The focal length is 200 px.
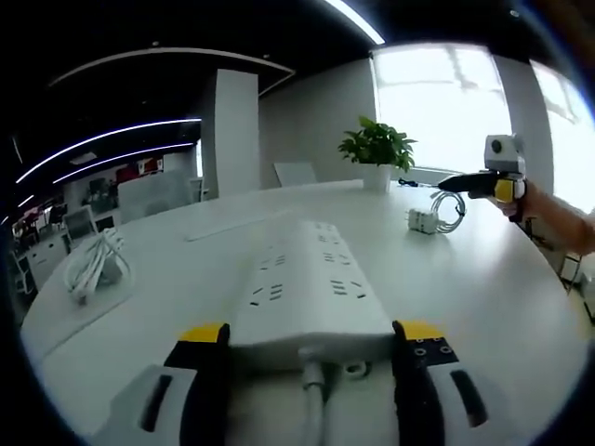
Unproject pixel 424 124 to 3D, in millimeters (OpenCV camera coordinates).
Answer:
(1428, -1358, 1821)

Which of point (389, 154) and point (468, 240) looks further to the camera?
point (389, 154)

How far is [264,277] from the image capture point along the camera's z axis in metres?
0.152

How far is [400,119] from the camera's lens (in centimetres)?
202.5

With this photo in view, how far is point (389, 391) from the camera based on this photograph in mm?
75

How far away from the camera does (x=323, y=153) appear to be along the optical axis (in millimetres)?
2999

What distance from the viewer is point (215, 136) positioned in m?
2.494

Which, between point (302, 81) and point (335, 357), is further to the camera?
point (302, 81)

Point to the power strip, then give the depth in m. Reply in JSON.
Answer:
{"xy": [310, 293], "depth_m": 0.121}

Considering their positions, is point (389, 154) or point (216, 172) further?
point (216, 172)

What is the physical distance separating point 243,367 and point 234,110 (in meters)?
3.451

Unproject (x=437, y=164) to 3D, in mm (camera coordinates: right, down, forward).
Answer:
(1557, -840, 1887)

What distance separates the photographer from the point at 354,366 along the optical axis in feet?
0.310

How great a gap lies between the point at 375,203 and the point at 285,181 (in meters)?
1.028

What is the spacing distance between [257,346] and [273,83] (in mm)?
4407

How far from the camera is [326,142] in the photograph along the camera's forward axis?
289.7cm

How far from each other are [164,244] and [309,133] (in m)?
3.311

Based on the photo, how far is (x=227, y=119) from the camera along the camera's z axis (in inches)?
100.09
